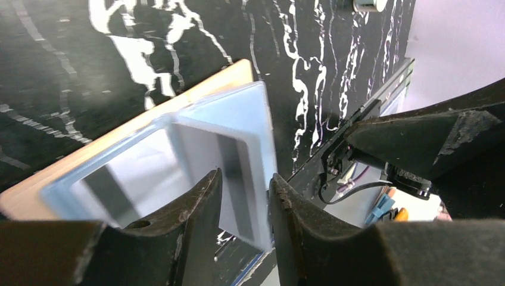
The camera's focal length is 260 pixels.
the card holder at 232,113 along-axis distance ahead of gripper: 46 millimetres.
